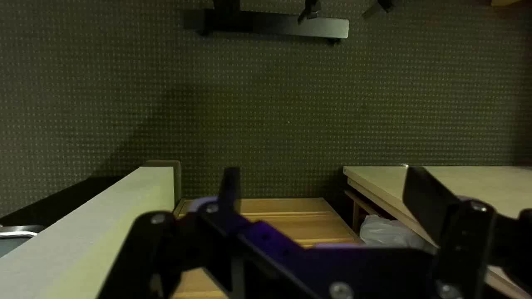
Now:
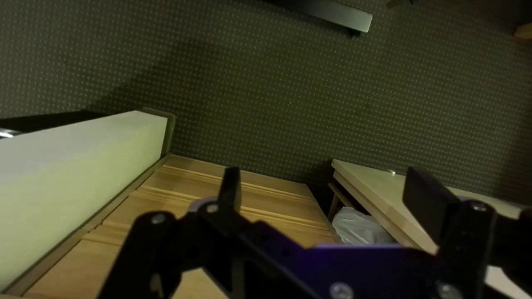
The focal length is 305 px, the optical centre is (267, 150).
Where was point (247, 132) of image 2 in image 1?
[253, 160]
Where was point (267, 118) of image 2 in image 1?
[269, 142]
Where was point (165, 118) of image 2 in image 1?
[171, 167]
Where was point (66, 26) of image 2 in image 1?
[56, 101]
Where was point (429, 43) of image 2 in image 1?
[410, 32]
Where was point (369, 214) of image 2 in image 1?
[394, 218]
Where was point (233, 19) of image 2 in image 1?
[215, 55]
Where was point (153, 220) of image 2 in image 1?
on the gripper
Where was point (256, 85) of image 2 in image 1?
[251, 113]
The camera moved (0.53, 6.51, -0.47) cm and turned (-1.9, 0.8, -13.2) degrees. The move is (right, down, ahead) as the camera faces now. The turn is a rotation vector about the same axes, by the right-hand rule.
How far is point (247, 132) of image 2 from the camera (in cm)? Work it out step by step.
Match in image 1: (253, 160)
Lens distortion: small
With the camera's turn undone = (253, 160) rotated by (1.9, -0.8, 13.2) degrees = (248, 146)
Disparity in y = 146 - 132 = 14 px
Pixels from centre = 146 - 150 = -4 px
Depth = (focal length * move down - pixels from centre * move ahead) / disparity = (305 * 6.51 - (-4) * (-0.47)) / 14 = (1985.55 - 1.88) / 14 = 1983.67 / 14 = 141.7 cm
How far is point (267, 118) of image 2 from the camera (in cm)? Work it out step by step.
Match in image 1: (269, 142)
Lens distortion: small
With the camera's turn undone = (269, 142) rotated by (1.9, -0.8, 13.2) degrees = (268, 132)
Disparity in y = 132 - 118 = 14 px
Pixels from centre = 132 - 150 = -18 px
Depth = (focal length * move down - pixels from centre * move ahead) / disparity = (305 * 6.51 - (-18) * (-0.47)) / 14 = (1985.55 - 8.46) / 14 = 1977.09 / 14 = 141.2 cm
